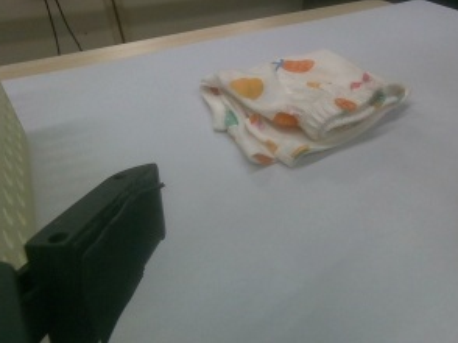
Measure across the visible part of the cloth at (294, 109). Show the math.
Real span: about 16.6 cm
Opposite edges: (214, 127), (402, 87)
Span in pixels = sqrt((402 - 214)^2 + (127 - 87)^2) = 192 px
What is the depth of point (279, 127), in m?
0.267
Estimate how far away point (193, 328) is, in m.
0.155
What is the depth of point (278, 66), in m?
0.334
